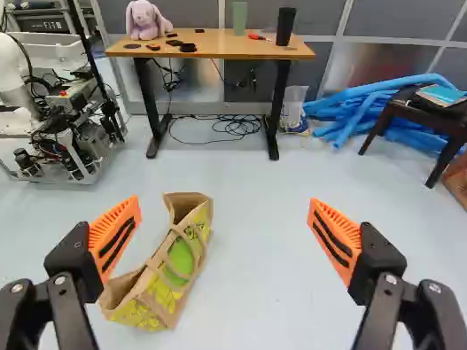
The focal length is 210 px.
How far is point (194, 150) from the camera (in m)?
1.468
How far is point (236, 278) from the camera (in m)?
0.892
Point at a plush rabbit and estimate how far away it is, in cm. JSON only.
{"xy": [147, 25], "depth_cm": 105.5}
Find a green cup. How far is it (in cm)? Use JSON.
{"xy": [239, 7], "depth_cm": 116.6}
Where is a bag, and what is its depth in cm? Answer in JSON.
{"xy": [145, 299], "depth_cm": 61.4}
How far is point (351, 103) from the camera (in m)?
1.457
